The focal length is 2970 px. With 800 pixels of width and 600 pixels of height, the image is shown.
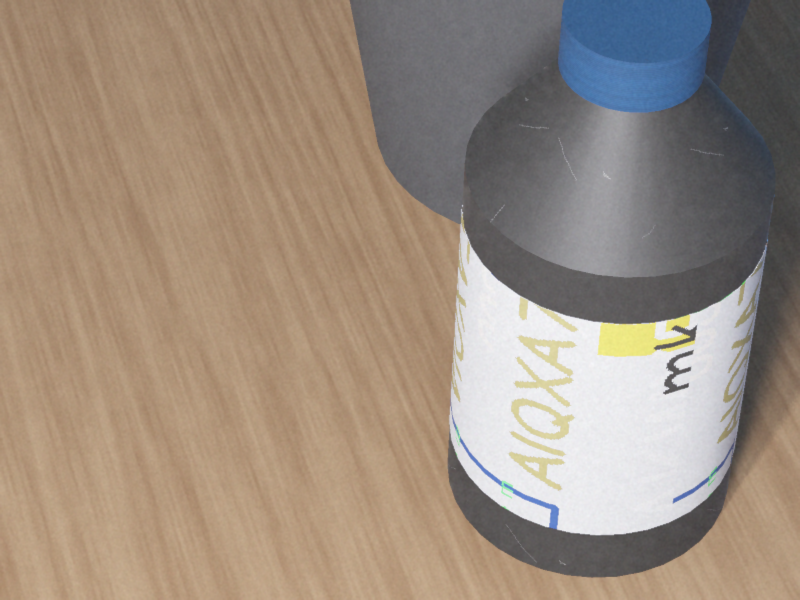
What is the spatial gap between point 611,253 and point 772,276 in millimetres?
147

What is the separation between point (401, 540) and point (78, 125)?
0.533ft

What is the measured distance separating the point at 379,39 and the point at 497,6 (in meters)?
0.048

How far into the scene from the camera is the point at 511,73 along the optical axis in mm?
694

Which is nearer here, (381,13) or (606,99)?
(606,99)

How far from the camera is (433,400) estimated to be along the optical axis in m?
0.706

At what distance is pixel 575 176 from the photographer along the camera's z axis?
60.0cm

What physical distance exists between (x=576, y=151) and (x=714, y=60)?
0.128 m

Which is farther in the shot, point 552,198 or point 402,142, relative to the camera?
point 402,142

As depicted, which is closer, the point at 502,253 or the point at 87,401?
the point at 502,253

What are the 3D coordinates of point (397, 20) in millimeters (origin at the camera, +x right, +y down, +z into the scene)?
(-1, -66, 701)

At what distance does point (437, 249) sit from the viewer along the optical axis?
0.742 metres

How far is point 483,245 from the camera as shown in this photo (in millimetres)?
618

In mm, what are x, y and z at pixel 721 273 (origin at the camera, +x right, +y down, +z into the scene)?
(66, -5, 610)

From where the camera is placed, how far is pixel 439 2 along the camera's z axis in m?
0.684

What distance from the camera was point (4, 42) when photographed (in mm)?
794

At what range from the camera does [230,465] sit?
68.9cm

